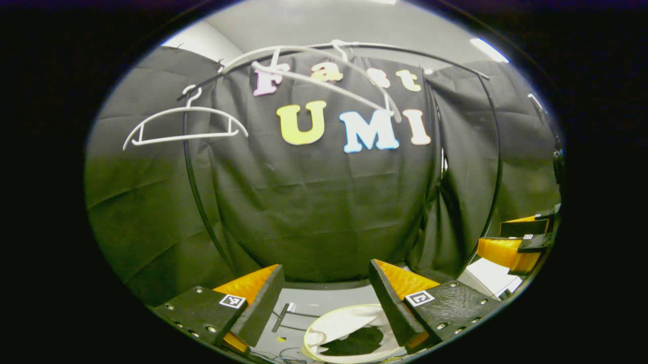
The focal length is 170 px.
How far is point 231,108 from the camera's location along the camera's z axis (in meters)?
0.960

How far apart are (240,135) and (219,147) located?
0.631 ft

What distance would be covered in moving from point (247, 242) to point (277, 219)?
35.2 centimetres

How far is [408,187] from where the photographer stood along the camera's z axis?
104.1 cm

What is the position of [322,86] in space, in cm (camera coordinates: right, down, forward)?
(0.0, -78.6, 94.2)

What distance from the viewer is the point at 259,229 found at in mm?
1057

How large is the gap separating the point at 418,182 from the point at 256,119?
1259mm

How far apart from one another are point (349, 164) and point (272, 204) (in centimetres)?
59.8

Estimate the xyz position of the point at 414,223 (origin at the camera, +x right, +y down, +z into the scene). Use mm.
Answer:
(740, 350, 1126)

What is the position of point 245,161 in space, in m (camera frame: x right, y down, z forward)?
(-0.531, -0.184, 1.011)

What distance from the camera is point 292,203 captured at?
3.481 ft

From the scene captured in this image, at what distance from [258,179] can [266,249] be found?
593mm

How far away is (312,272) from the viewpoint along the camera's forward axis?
3.689 feet

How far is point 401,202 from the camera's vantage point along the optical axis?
3.475 ft

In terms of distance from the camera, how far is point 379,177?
1.037 metres

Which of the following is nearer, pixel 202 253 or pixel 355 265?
pixel 202 253

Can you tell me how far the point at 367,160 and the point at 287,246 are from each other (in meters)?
0.879

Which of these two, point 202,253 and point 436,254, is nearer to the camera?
point 202,253

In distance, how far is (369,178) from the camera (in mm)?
1039

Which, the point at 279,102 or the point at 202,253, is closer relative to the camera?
the point at 202,253

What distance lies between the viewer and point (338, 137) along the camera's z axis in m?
1.002
